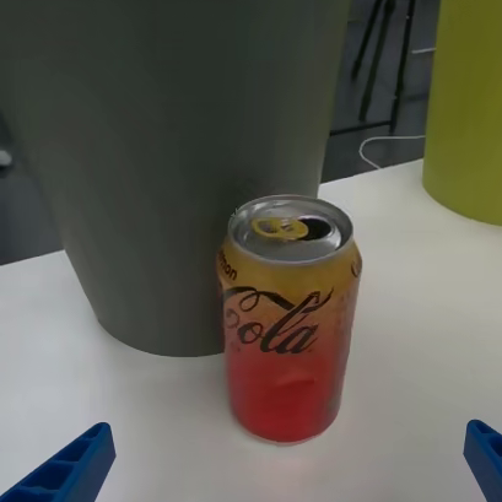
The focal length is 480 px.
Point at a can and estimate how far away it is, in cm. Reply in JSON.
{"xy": [289, 286], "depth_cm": 19.2}
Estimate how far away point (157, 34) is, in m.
0.175
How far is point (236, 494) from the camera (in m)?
0.241
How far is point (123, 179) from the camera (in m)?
0.219
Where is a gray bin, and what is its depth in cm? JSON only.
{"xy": [141, 90], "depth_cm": 18.8}
